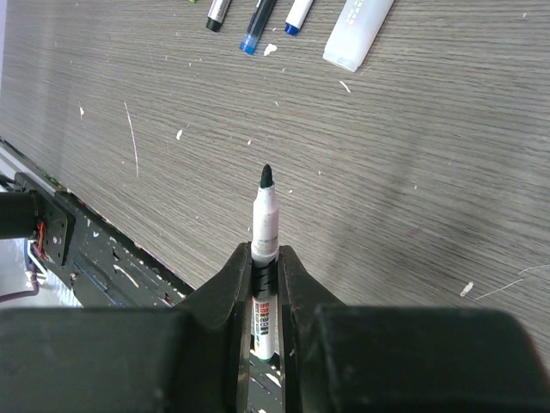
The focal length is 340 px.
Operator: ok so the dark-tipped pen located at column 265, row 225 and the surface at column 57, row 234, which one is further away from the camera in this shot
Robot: the surface at column 57, row 234
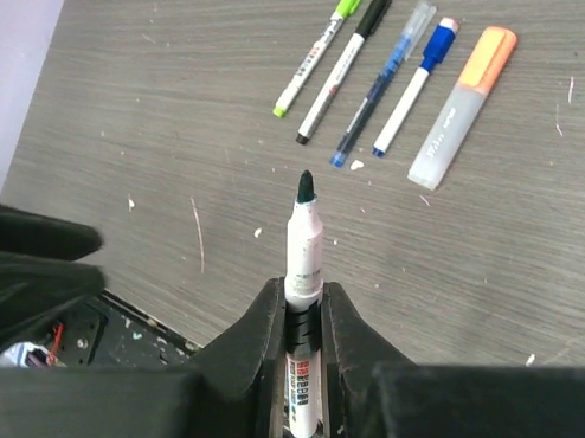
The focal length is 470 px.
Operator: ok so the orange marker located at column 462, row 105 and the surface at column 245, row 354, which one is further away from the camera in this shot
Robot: the orange marker located at column 462, row 105
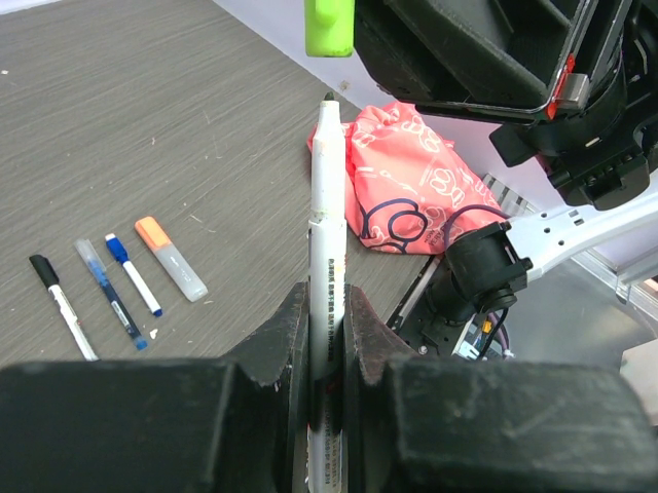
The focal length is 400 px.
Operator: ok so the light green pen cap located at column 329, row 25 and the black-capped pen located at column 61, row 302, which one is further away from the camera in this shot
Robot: the black-capped pen
